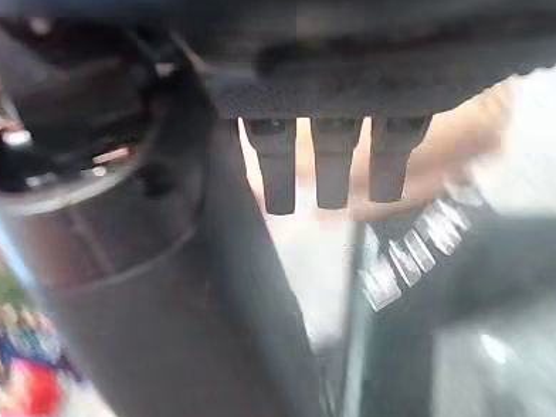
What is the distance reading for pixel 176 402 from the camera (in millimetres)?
79

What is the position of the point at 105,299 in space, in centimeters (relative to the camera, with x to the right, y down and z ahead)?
(-2.6, 1.4, 6.5)

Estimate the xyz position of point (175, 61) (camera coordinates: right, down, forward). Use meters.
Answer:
(-0.014, -0.021, 0.062)

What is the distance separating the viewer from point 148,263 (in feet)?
0.206

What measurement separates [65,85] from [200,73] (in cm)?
1.8

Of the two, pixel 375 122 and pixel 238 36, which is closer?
pixel 238 36

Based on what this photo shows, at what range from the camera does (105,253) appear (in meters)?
0.061

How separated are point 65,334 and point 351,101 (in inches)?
2.35

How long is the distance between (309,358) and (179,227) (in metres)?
0.052

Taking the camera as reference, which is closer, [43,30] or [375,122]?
[43,30]

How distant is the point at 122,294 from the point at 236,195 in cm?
2.3

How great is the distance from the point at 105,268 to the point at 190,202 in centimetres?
1.6

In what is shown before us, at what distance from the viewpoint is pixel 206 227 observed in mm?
65

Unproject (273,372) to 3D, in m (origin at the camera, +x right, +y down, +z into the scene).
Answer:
(-0.001, 0.032, 0.081)

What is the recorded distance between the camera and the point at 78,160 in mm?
63

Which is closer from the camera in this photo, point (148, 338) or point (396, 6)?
point (396, 6)

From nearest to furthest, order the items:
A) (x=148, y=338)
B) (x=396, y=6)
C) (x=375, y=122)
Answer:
1. (x=396, y=6)
2. (x=148, y=338)
3. (x=375, y=122)

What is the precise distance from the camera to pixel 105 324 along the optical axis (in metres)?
0.068

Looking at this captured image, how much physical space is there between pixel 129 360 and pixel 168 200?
31mm

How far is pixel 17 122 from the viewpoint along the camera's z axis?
61mm

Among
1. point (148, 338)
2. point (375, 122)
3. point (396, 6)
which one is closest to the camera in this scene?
point (396, 6)

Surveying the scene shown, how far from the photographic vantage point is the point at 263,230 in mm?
80

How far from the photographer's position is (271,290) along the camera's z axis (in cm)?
8.0
